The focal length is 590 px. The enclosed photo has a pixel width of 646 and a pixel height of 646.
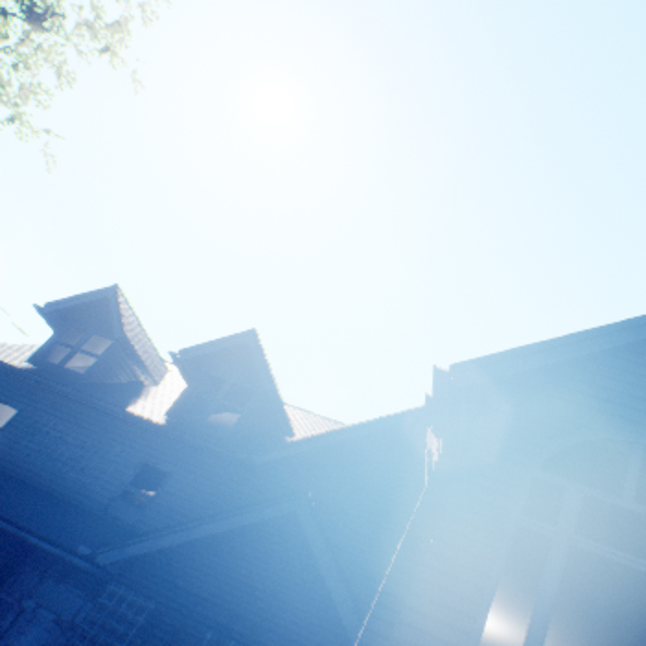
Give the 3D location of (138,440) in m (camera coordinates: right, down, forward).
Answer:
(-4.58, 3.11, 15.96)

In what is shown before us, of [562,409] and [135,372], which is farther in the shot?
[135,372]

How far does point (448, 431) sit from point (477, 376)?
1.38m

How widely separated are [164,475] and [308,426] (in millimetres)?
4565

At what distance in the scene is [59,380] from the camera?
17.7m

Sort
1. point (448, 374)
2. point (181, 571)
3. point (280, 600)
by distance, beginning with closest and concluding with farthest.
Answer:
1. point (448, 374)
2. point (280, 600)
3. point (181, 571)

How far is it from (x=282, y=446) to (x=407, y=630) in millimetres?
8581

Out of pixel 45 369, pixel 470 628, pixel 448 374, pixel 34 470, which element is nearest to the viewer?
pixel 470 628

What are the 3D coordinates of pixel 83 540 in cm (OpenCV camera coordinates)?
(-498, 471, 1336)

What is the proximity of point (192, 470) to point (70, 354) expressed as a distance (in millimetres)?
6065

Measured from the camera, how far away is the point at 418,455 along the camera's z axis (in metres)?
14.3

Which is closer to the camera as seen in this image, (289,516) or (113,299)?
(289,516)

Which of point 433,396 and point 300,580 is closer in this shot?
point 433,396

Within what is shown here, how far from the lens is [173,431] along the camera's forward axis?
15.4m

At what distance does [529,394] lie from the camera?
7835 mm

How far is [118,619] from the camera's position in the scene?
1048cm

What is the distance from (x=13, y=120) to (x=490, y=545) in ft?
61.4

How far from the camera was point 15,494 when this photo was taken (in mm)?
14868

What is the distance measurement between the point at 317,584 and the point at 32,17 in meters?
18.3

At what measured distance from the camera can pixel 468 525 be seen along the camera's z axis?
6.78 meters

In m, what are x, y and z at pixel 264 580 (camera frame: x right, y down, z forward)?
(-0.97, 4.57, 10.44)

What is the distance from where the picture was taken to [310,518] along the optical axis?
1051cm

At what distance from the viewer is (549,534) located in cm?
656
